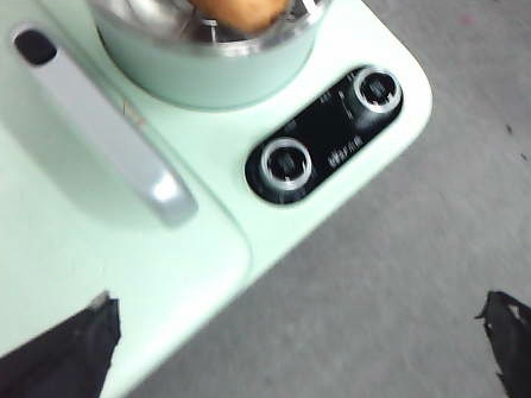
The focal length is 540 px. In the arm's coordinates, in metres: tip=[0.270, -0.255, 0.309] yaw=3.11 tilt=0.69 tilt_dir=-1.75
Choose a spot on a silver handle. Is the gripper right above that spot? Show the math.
Silver handle: at (76, 95)
Going straight down, the gripper lands at: (259, 345)
Error right in the picture ≈ -0.104 m
Error up in the picture ≈ 0.123 m
Picture right, in the arm's axes = (cos(yaw), sin(yaw)) = (cos(3.11), sin(3.11)) = (-1.000, 0.032)
Picture up, in the arm's axes = (-sin(yaw), cos(yaw)) = (-0.032, -1.000)
Move = error right * picture right + error up * picture up = -0.104 * (-1.000, 0.032) + 0.123 * (-0.032, -1.000) = (0.100, -0.126) m
New position = tip + move = (0.270, -0.255) + (0.100, -0.126) = (0.370, -0.381) m
Distance to move = sqrt(0.100^2 + (-0.126)^2) = 0.161 m
Lined up (within 0.02 m)? 0.161 >= 0.02, so no
